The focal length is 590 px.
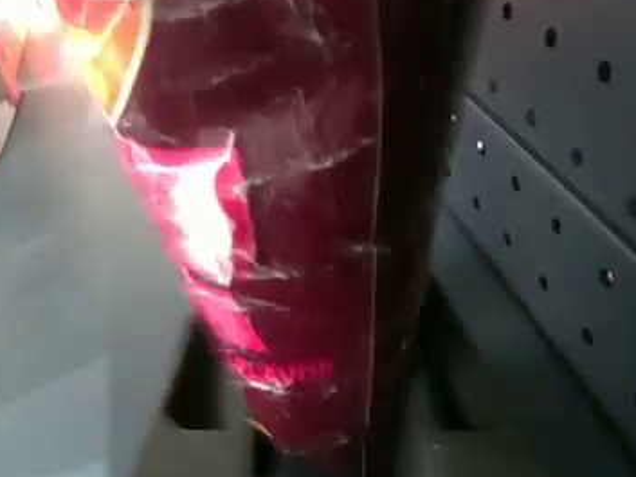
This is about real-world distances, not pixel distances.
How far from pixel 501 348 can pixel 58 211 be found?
23.8 cm

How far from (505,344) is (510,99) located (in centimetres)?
8.1

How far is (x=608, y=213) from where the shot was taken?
15.6 centimetres

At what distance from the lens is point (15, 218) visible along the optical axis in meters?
0.310

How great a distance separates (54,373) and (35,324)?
33 mm

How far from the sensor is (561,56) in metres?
0.161

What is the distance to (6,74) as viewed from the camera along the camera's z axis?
389mm

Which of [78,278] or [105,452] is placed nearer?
[105,452]

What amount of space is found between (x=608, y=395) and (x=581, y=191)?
0.061 meters

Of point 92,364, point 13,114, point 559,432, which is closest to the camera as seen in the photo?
point 559,432

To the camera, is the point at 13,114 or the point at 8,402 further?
the point at 13,114

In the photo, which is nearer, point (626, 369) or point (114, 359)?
point (626, 369)

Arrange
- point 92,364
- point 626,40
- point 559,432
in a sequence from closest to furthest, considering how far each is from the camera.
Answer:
point 626,40
point 559,432
point 92,364

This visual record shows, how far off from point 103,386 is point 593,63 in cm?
19.2

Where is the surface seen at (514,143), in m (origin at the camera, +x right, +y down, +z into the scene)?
(0.061, -0.029, 0.189)

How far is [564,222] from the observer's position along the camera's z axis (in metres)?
0.174

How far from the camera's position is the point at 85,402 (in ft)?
0.692

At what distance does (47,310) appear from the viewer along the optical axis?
25.2 centimetres

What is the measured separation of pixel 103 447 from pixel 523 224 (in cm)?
16.2

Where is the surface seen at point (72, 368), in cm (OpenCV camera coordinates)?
(-9.9, 5.3, 22.5)

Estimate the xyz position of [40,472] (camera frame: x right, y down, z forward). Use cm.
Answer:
(-9.6, 8.1, 18.9)

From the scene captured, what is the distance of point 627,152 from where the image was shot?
0.478 ft

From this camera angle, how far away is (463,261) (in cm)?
23.5
